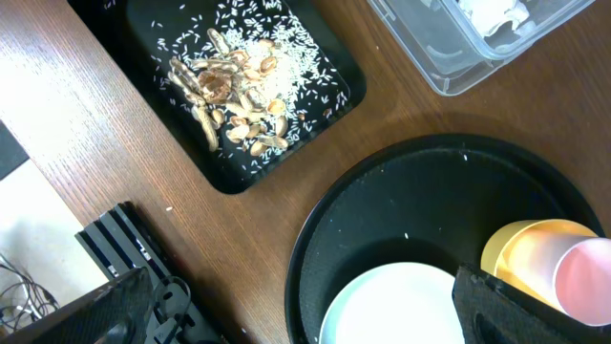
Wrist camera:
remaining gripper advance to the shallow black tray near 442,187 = 24 cm.
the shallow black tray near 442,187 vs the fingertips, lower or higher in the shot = Higher.
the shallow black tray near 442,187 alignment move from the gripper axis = Right: 16 cm, down: 10 cm.
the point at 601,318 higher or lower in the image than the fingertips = Lower.
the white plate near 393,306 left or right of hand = Right.
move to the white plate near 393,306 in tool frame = Right: 10 cm, down: 22 cm, forward: 18 cm.
